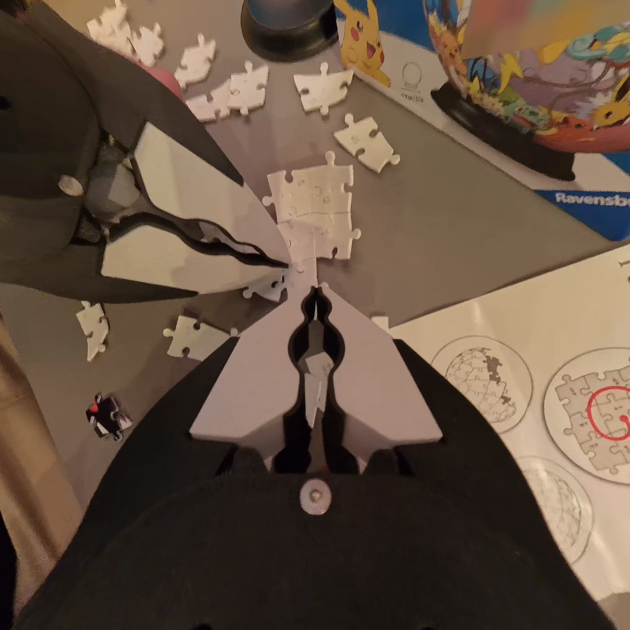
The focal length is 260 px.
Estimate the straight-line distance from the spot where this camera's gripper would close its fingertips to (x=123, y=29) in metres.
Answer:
0.29

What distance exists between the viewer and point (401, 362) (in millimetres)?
86

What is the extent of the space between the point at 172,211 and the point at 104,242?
3.0cm

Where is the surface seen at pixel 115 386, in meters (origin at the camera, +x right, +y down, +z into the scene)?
(-0.150, 0.053, 0.199)

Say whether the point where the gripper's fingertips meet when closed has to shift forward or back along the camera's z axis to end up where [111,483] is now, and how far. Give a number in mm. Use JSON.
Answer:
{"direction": "back", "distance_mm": 98}

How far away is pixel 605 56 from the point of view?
8.5cm

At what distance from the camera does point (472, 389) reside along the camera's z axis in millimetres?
142

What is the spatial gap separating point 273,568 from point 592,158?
17.5 centimetres

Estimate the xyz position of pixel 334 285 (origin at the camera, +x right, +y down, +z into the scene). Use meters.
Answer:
(0.012, -0.019, 0.167)

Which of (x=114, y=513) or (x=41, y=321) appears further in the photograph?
(x=41, y=321)

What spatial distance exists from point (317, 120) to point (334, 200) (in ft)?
0.21

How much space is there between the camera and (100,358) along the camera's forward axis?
20.4 centimetres

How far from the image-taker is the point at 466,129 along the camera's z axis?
0.14 metres

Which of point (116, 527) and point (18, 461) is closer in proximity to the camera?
point (116, 527)

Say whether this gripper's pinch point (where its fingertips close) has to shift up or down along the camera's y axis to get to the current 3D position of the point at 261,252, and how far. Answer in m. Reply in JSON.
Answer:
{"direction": "up", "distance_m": 0.020}

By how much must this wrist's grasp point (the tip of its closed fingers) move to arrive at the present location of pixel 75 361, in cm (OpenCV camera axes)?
(-19.0, 5.2, 5.7)

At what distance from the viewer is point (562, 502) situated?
12.9 cm

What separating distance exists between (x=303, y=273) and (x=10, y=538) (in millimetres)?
323

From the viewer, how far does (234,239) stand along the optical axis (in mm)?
133

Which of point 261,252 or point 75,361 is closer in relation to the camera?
point 261,252

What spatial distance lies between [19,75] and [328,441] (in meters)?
0.19

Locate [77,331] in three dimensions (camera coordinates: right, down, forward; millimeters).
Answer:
(-190, 13, 212)

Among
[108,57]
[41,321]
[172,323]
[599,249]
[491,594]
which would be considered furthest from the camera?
[41,321]

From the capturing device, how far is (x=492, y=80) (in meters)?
0.12

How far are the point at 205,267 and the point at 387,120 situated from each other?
146 millimetres

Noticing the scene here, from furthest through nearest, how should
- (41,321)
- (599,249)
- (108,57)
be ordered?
(41,321) → (599,249) → (108,57)

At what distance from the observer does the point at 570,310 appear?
0.443 feet
